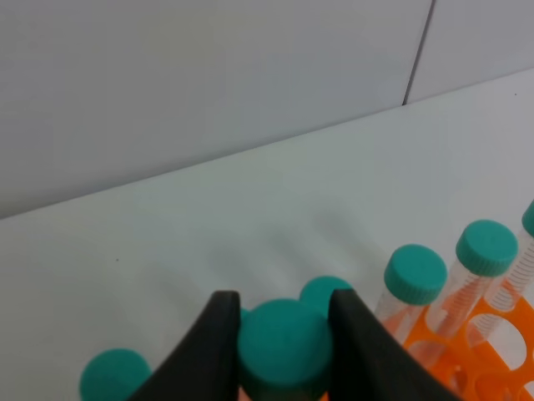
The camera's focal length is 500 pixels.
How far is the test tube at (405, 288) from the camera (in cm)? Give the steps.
True size ~ 1.8 cm
Endpoints: (385, 273), (426, 304)
Size in the image = sqrt((426 - 385)**2 + (304 - 273)**2) = 51 px
Depth = focal length * true size / size in the image = 500 * 1.8 / 51 = 17.6 cm
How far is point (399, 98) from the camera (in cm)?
48.0
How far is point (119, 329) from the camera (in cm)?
29.6
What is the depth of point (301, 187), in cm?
39.3
